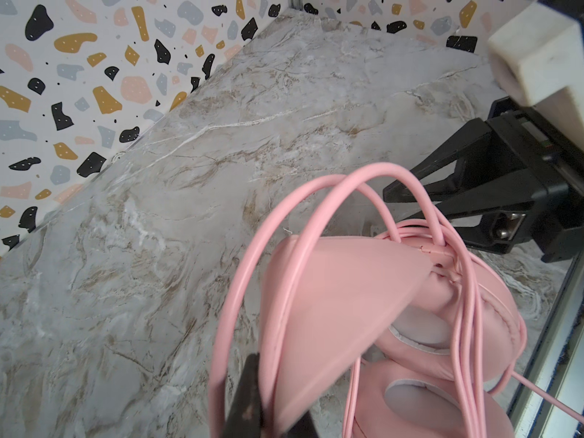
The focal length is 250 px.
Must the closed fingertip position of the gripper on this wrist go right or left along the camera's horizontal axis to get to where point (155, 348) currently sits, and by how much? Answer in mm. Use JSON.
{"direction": "left", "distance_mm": 182}

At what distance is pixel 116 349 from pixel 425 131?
57.6 centimetres

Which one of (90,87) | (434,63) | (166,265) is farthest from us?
(434,63)

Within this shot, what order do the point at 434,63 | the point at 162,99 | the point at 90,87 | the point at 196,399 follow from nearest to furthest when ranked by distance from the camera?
the point at 196,399 → the point at 90,87 → the point at 434,63 → the point at 162,99

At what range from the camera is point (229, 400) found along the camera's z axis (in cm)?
28.4

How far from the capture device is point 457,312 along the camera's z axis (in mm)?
149

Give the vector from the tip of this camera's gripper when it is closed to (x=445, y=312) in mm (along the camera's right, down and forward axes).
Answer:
(101, -1, 65)

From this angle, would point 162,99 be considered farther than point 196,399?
Yes

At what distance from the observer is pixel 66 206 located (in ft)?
1.49

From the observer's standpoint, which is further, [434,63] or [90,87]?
[434,63]

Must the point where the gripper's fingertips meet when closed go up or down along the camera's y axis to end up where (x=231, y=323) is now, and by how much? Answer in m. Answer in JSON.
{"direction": "up", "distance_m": 0.019}

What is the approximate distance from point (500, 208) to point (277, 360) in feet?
0.55

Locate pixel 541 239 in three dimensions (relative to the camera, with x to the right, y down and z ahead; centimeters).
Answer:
(16.8, 1.4, 18.0)

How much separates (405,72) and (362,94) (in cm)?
9.6

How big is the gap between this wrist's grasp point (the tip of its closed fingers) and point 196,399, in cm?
27.4

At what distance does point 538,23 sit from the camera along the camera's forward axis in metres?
0.12

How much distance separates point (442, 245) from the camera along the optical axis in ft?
0.51

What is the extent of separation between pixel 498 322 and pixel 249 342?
259mm

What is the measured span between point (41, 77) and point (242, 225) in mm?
405

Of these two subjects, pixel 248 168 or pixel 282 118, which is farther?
pixel 282 118

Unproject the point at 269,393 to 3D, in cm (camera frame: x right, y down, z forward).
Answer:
(-0.6, 4.6, 6.6)

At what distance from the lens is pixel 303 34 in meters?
0.62

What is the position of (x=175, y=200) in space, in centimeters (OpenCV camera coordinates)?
(-21.2, -3.0, 43.1)

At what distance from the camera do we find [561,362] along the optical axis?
0.918ft

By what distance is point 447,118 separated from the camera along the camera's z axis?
0.45 m

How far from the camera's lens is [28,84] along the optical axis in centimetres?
37.6

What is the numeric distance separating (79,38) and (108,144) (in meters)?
0.17
